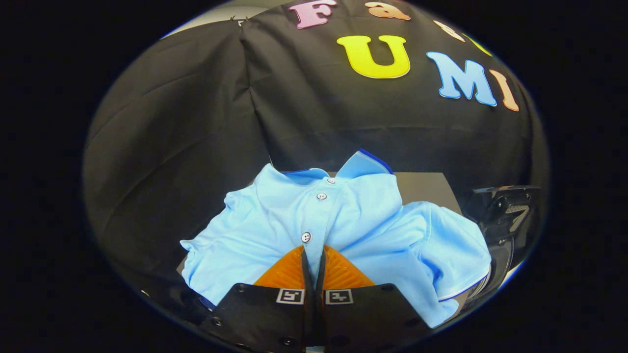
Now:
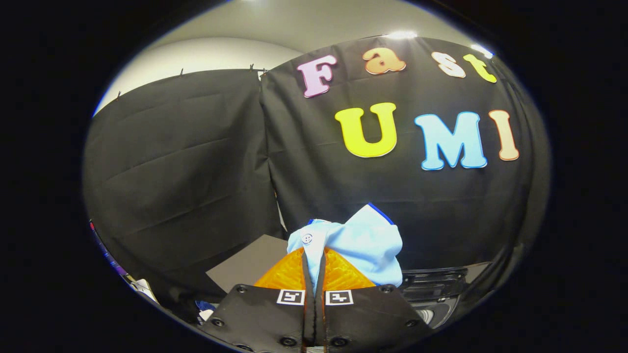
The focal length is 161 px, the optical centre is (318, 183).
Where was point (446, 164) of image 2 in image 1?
[462, 95]
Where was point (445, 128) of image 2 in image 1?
[457, 66]
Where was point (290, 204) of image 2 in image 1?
[280, 139]
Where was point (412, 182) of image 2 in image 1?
[430, 107]
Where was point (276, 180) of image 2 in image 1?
[261, 111]
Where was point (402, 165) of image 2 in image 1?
[417, 90]
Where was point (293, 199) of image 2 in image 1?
[285, 133]
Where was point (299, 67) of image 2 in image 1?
[291, 7]
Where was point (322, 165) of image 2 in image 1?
[322, 87]
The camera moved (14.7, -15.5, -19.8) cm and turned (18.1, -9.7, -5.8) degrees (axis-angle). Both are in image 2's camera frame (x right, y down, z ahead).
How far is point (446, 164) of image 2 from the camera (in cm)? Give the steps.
Match in image 1: (462, 95)
Lens distortion: too large to triangulate
Estimated depth ≈ 57.2 cm
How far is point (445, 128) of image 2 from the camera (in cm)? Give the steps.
Match in image 1: (457, 66)
Lens distortion: too large to triangulate
Estimated depth ≈ 52.2 cm
